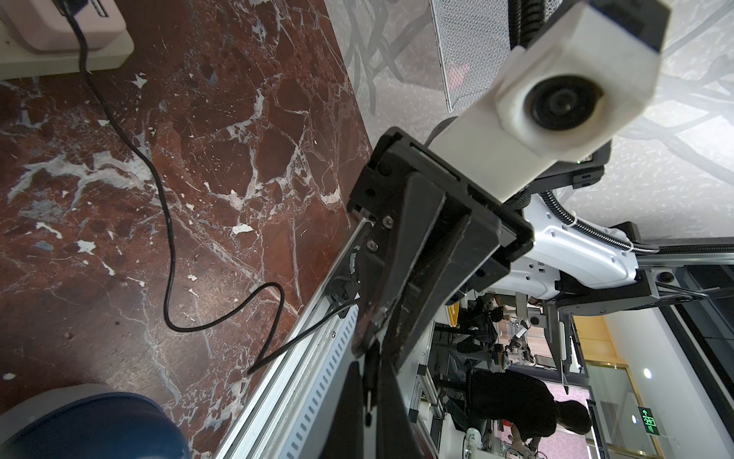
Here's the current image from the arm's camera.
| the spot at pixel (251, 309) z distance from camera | 31.5 cm |
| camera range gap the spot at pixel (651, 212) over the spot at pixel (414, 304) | 46.6 cm |
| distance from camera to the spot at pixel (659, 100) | 46.5 cm |
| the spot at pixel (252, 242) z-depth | 32.3 cm |
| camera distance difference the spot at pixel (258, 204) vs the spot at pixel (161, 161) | 9.0 cm |
